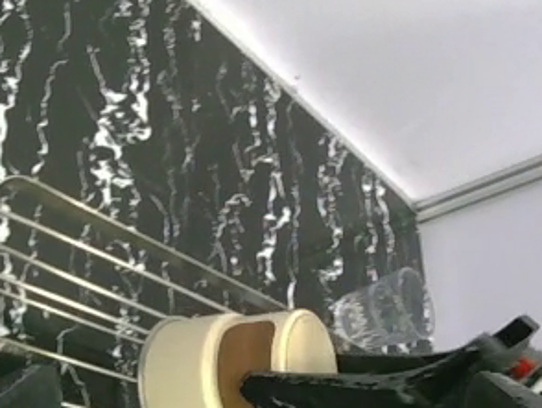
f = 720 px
<question>What distance is pixel (159, 93) from the camera at?</question>
<answer>About 70.1 cm</answer>
<question>What distance is pixel (332, 150) from the camera at?</question>
<answer>About 97.0 cm</answer>
<question>What distance is pixel (205, 15) from the camera at?</question>
<answer>About 82.2 cm</answer>
<question>What distance is pixel (393, 4) from the camera at?</question>
<answer>About 85.7 cm</answer>
